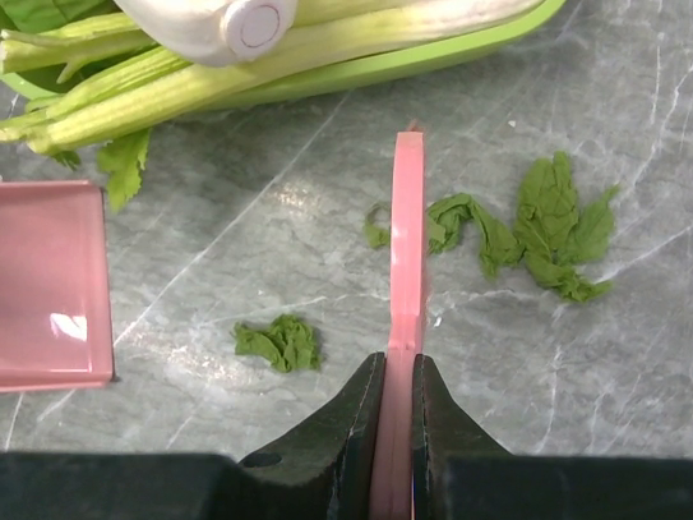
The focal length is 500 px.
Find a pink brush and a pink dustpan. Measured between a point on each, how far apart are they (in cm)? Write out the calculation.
Pink brush: at (398, 377), depth ≈ 12.6 cm
Pink dustpan: at (55, 299), depth ≈ 35.6 cm
Gap in the image plane ≈ 25.6 cm
Depth gap = 35.6 - 12.6 = 23.0 cm
Total distance = sqrt(gap in the image plane^2 + depth gap^2) = sqrt(25.6^2 + 23.0^2) = 34.4 cm
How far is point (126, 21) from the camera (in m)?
0.242
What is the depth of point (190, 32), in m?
0.202
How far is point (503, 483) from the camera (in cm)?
3.2
